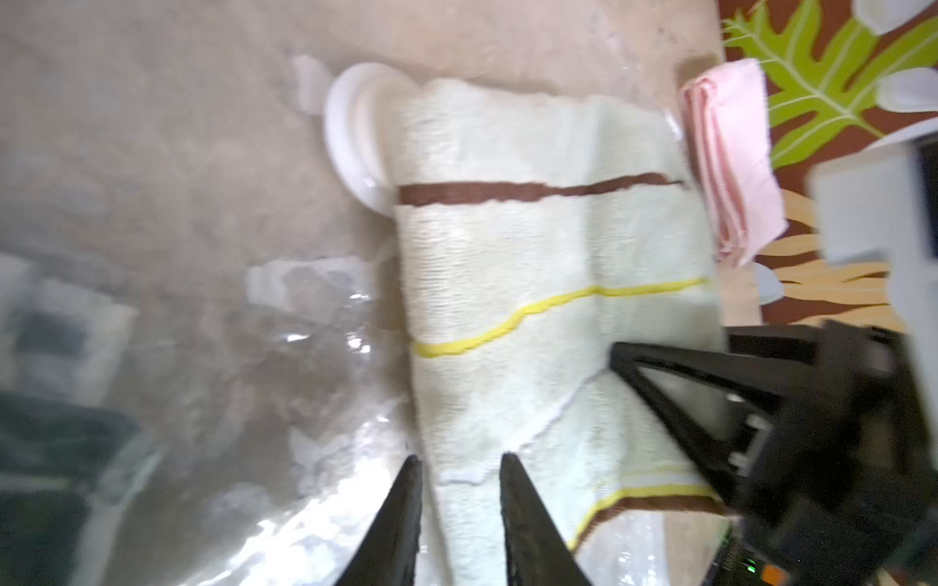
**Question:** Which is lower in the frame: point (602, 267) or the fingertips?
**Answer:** the fingertips

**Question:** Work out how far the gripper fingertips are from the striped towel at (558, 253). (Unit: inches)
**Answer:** 3.8

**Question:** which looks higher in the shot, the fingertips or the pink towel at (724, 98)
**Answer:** the pink towel at (724, 98)

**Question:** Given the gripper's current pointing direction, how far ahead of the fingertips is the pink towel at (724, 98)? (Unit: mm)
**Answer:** 306

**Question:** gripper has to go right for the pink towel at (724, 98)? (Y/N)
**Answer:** Y

